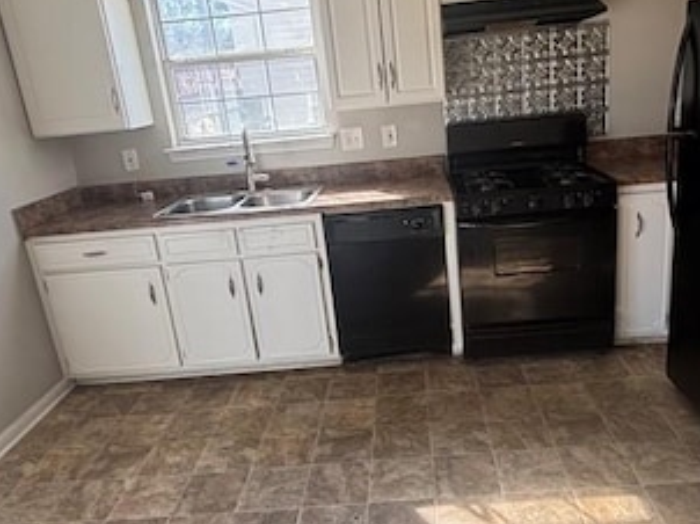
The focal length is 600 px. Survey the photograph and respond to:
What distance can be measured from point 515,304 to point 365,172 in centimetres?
113

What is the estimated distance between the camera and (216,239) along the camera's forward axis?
2948 millimetres

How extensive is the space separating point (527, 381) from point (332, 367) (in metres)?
1.00

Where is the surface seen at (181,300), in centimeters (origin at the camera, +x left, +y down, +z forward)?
(82, 19, 306)

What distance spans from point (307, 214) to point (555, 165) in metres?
1.34

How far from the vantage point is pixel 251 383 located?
311 cm

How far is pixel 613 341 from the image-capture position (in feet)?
9.43

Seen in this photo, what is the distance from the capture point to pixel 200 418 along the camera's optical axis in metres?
2.85

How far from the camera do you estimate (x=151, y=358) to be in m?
3.15

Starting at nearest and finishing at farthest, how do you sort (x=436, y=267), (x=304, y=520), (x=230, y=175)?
1. (x=304, y=520)
2. (x=436, y=267)
3. (x=230, y=175)

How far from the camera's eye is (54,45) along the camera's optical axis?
3.05 meters

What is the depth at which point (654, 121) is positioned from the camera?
3122 millimetres

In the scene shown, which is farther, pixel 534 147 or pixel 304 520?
pixel 534 147

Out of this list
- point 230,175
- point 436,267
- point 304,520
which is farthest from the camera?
point 230,175

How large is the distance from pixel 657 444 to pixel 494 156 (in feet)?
5.41

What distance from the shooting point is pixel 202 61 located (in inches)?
132

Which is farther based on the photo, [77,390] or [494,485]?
[77,390]

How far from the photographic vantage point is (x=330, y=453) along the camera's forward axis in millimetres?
2458

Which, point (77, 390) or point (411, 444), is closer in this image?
point (411, 444)

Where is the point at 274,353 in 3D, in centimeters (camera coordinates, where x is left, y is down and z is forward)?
(37, 47, 311)

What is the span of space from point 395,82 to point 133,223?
1.46 metres

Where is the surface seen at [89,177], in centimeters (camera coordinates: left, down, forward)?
(147, -48, 356)

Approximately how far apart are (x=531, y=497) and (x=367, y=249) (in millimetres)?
1339
